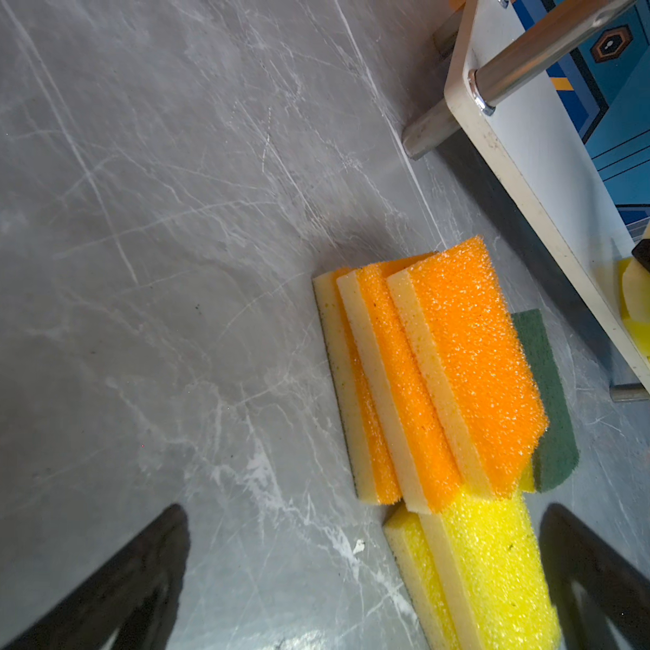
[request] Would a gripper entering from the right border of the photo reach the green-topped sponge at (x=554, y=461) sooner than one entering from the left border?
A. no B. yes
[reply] B
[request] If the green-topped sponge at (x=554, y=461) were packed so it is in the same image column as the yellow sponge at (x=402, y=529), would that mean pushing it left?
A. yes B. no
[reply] A
